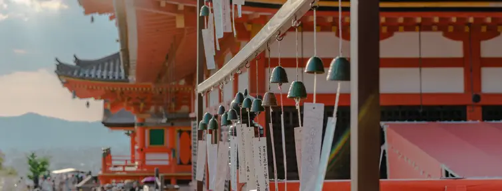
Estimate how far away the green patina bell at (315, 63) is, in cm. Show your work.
Endpoints: (304, 70), (324, 70)
Physical size ≈ 8.1 cm
Apparent size = 324 - 304 = 20 px
Focal length ≈ 580 px
Depth = focal length * physical size / apparent size = 580 * 8.1 / 20 = 234.9 cm
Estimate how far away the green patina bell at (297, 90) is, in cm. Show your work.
Endpoints: (287, 94), (306, 94)
Physical size ≈ 9.1 cm
Apparent size = 306 - 287 = 19 px
Depth = focal length * physical size / apparent size = 580 * 9.1 / 19 = 277.8 cm
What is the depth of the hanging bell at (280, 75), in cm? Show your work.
Endpoints: (269, 80), (288, 80)
Physical size ≈ 10.3 cm
Apparent size = 288 - 269 = 19 px
Depth = focal length * physical size / apparent size = 580 * 10.3 / 19 = 314.4 cm
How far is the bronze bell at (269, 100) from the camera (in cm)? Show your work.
Endpoints: (261, 103), (277, 103)
Physical size ≈ 10.0 cm
Apparent size = 277 - 261 = 16 px
Depth = focal length * physical size / apparent size = 580 * 10.0 / 16 = 362.5 cm
